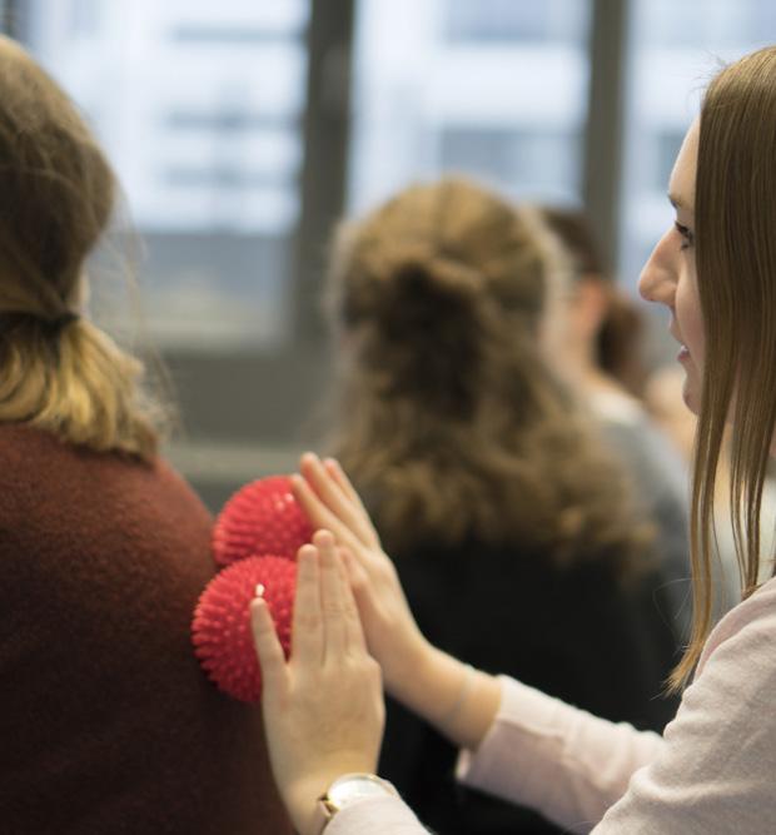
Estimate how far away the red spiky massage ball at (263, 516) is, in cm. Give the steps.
Edge pixels: (213, 529), (313, 529)
Real span ~ 7.3 cm
Span in the image = 313 - 213 = 100 px
Focal length ~ 2860 px
Depth = focal length * real span / span in the image = 2860 * 7.3 / 100 = 208.8 cm
